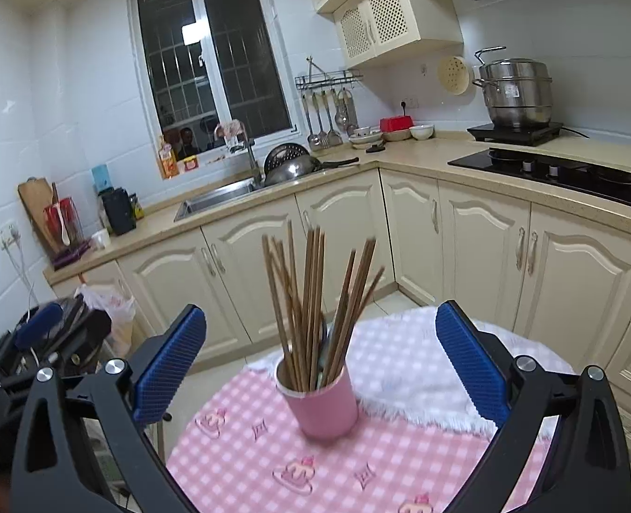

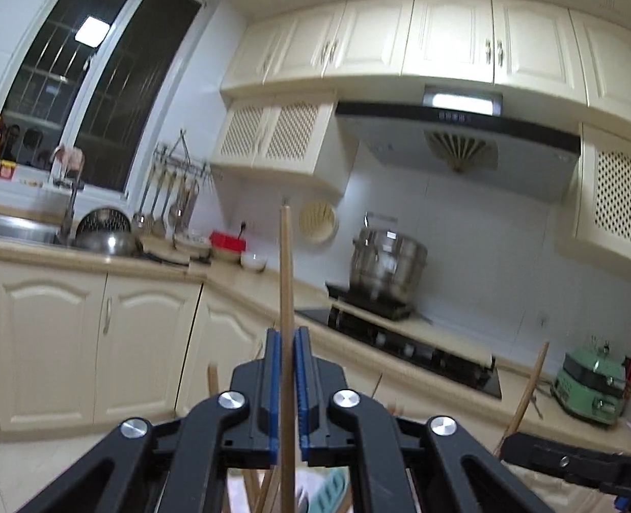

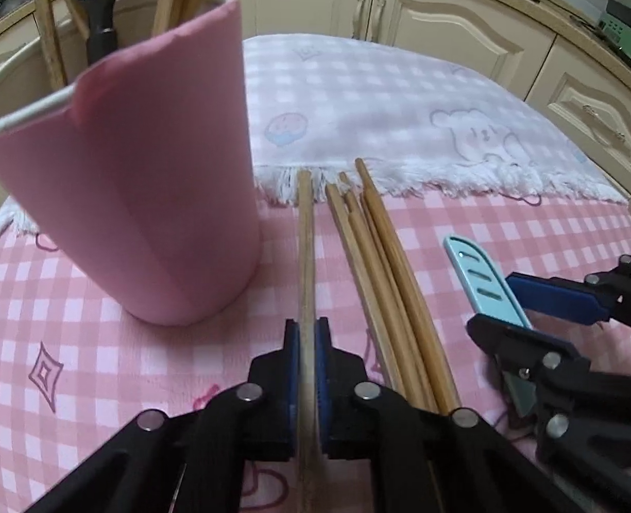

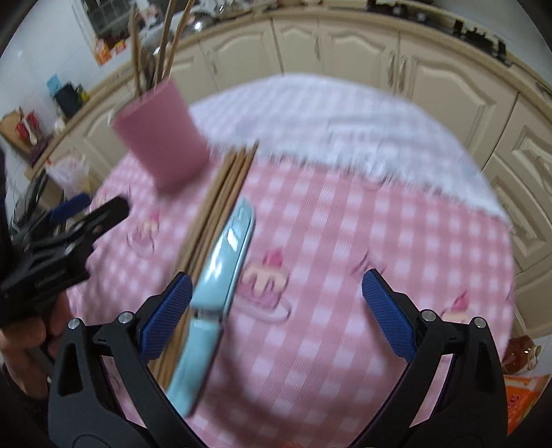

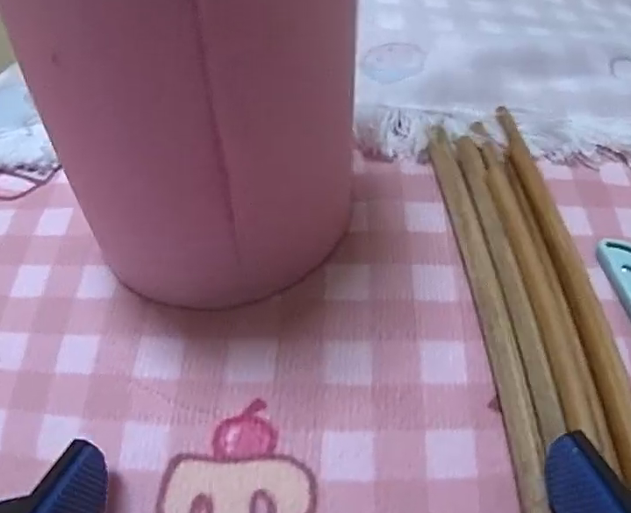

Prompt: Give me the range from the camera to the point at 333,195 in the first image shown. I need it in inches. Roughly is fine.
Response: As far as I can tell, the point at 333,195 in the first image shown is 50 inches from the camera.

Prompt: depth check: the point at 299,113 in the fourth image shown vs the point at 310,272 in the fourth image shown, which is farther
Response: Measured from the camera, the farther of the point at 299,113 in the fourth image shown and the point at 310,272 in the fourth image shown is the point at 299,113 in the fourth image shown.

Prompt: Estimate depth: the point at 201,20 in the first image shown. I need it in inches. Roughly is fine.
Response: As far as I can tell, the point at 201,20 in the first image shown is 48 inches from the camera.

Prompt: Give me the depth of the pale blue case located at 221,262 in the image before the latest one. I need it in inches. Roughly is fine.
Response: The distance between the lens and the pale blue case located at 221,262 in the image before the latest one is 6 inches.

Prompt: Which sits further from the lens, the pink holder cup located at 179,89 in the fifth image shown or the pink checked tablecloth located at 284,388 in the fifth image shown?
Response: Of the pink checked tablecloth located at 284,388 in the fifth image shown and the pink holder cup located at 179,89 in the fifth image shown, the one sitting further away is the pink checked tablecloth.

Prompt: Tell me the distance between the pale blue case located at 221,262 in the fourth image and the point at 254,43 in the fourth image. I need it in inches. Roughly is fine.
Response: The estimated distance from the point at 254,43 in the fourth image to the pale blue case located at 221,262 in the fourth image is 49 inches.

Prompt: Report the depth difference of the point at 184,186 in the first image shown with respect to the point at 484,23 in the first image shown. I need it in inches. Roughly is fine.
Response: The extra depth of the point at 184,186 in the first image shown over the point at 484,23 in the first image shown is 29 inches.

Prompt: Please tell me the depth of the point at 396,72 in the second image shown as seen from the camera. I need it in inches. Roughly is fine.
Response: The camera depth at the point at 396,72 in the second image shown is 41 inches.

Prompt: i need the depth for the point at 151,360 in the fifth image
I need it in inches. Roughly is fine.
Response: The point at 151,360 in the fifth image is at a depth of 5 inches.

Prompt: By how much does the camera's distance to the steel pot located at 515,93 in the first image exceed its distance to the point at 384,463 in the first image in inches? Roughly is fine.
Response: From the viewpoint, the steel pot located at 515,93 in the first image is farther than the point at 384,463 in the first image by approximately 15 inches.

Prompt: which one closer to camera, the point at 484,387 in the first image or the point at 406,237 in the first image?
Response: Between the point at 484,387 in the first image and the point at 406,237 in the first image, the one closer to the camera is the point at 484,387 in the first image.

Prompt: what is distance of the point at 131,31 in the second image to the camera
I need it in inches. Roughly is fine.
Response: The point at 131,31 in the second image has a depth from the camera of 44 inches.

